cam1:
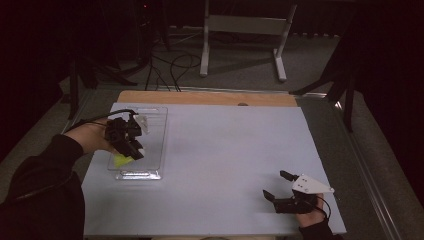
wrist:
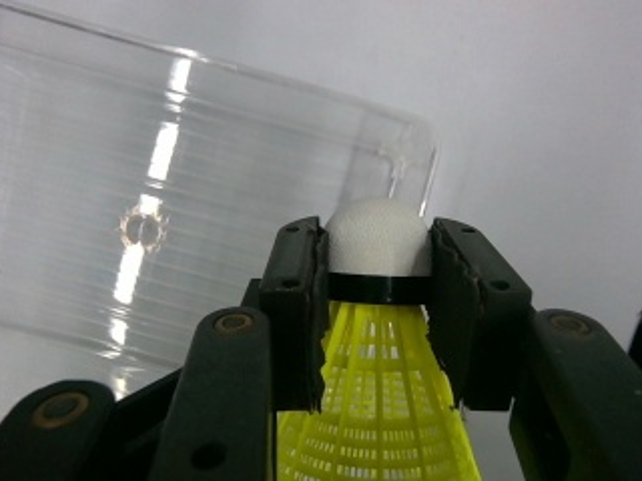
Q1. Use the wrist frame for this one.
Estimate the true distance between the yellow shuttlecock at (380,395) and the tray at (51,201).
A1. 8.6 inches

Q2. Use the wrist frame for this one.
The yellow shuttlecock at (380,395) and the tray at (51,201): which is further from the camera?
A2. The tray

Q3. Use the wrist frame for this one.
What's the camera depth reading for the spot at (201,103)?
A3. 9.1 inches

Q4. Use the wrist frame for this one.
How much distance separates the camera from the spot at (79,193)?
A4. 9.3 inches

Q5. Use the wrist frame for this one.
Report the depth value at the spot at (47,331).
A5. 9.5 inches

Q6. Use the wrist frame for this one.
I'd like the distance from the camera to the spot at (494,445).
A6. 9.9 inches

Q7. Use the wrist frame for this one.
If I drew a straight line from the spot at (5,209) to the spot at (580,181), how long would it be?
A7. 12.4 inches

